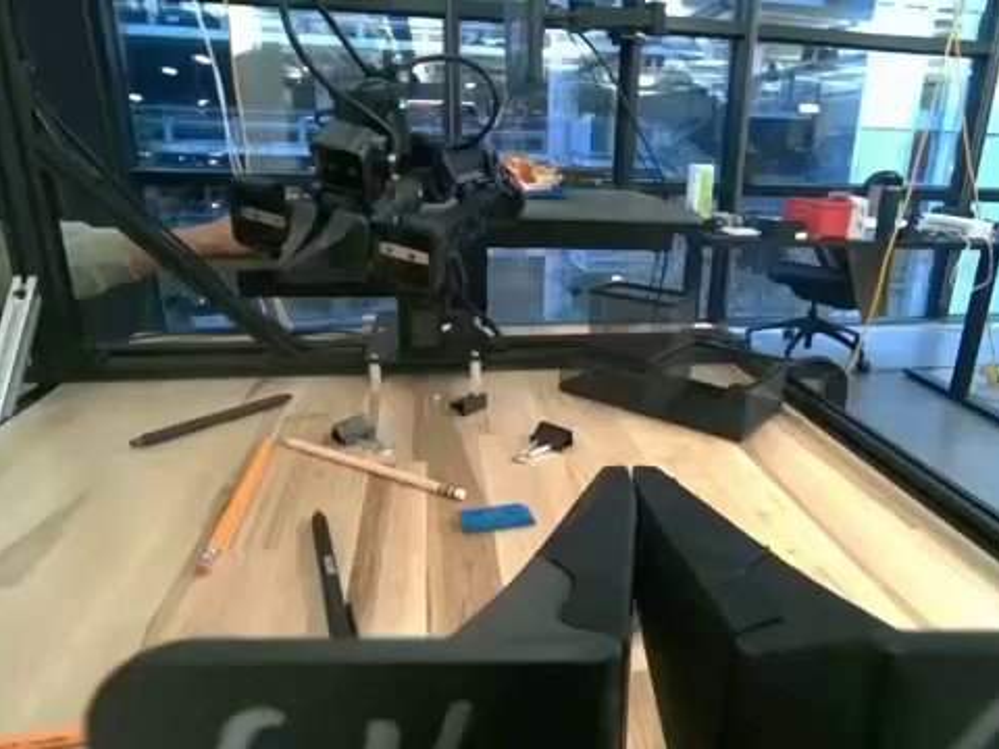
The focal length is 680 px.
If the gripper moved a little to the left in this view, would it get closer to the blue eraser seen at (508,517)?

Yes.

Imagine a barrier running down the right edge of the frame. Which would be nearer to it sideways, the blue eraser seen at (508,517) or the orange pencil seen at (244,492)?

The blue eraser.

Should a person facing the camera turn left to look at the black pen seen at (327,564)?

No.

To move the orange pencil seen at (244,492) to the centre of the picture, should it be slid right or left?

Right.

